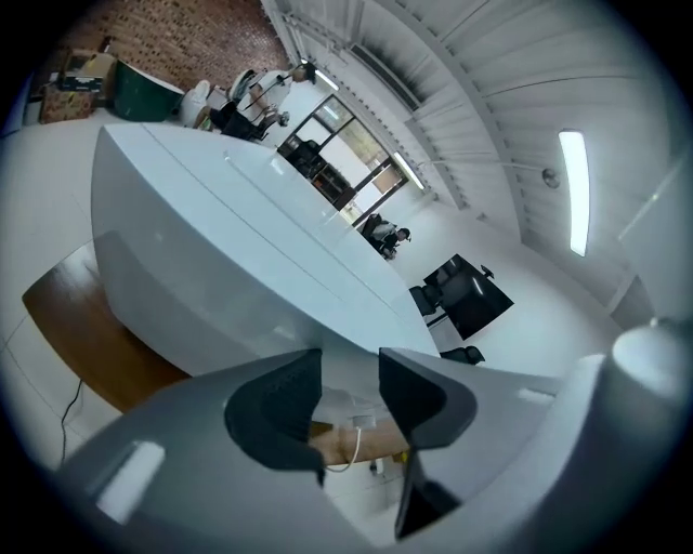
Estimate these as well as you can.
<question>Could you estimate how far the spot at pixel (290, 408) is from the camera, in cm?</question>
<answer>Roughly 6.2 centimetres.</answer>
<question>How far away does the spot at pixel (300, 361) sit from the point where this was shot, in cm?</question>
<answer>Roughly 7.4 centimetres.</answer>
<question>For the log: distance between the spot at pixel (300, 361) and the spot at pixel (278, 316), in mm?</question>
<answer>Roughly 26 millimetres.</answer>
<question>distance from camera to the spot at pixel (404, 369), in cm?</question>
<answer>Roughly 6.7 centimetres.</answer>
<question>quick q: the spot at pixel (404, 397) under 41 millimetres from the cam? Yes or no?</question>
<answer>No.</answer>
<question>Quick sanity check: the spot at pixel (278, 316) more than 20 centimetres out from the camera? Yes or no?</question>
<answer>No.</answer>
